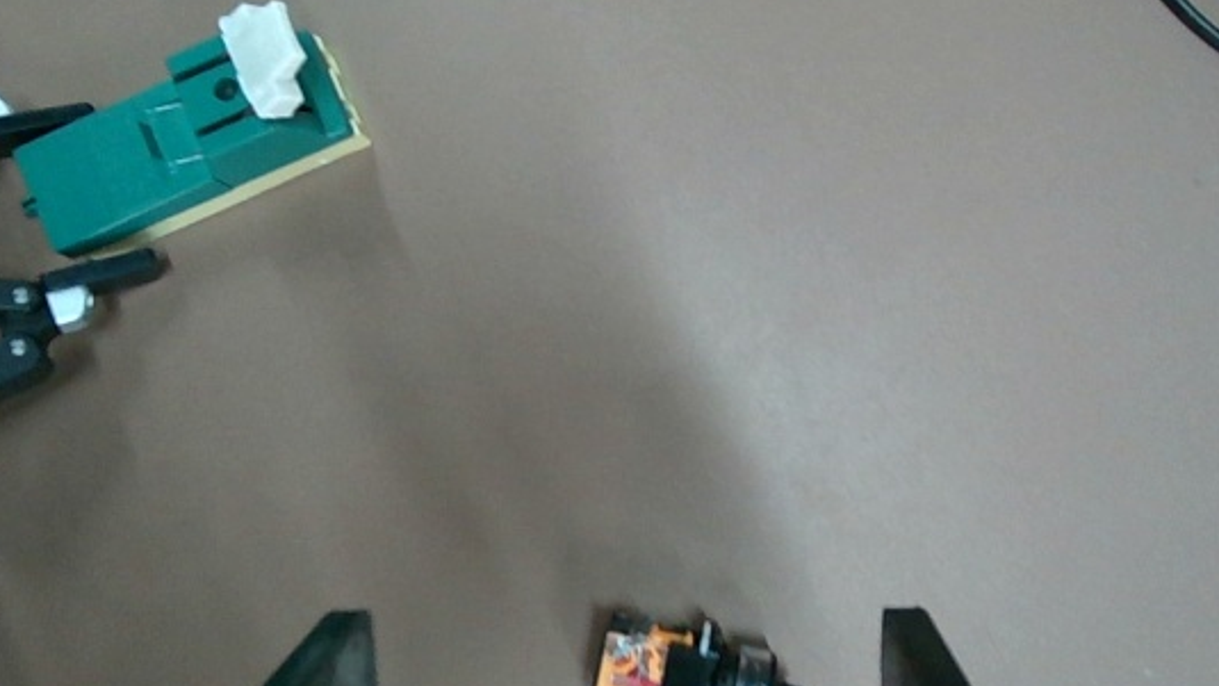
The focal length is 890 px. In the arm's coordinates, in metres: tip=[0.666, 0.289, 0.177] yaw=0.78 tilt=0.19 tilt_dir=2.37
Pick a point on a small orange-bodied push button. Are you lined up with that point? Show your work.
Small orange-bodied push button: at (691, 678)
Going straight down, the gripper lands at: (654, 504)
Error right in the image ≈ 0.013 m
Error up in the image ≈ -0.059 m
Image right, in the arm's axes = (cos(yaw), sin(yaw)) = (cos(0.78), sin(0.78)) = (0.711, 0.703)
Image up, in the arm's axes = (-sin(yaw), cos(yaw)) = (-0.703, 0.711)
Move = error right * image right + error up * image up = 0.013 * (0.711, 0.703) + (-0.059) * (-0.703, 0.711) = (0.051, -0.033) m
Target = tip + move = (0.666, 0.289) + (0.051, -0.033) = (0.717, 0.256) m
Distance to move = sqrt(0.051^2 + (-0.033)^2) = 0.061 m
Lined up (within 0.02 m)? 0.061 >= 0.02, so no
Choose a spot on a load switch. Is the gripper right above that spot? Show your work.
Load switch: at (174, 149)
Going straight down, the gripper lands at: (654, 504)
Error right in the image ≈ -0.178 m
Error up in the image ≈ 0.138 m
Image right, in the arm's axes = (cos(yaw), sin(yaw)) = (cos(0.78), sin(0.78)) = (0.711, 0.703)
Image up, in the arm's axes = (-sin(yaw), cos(yaw)) = (-0.703, 0.711)
Move = error right * image right + error up * image up = -0.178 * (0.711, 0.703) + 0.138 * (-0.703, 0.711) = (-0.224, -0.027) m
Target = tip + move = (0.666, 0.289) + (-0.224, -0.027) = (0.442, 0.262) m
Distance to move = sqrt((-0.224)^2 + (-0.027)^2) = 0.226 m
Lined up (within 0.02 m)? 0.226 >= 0.02, so no
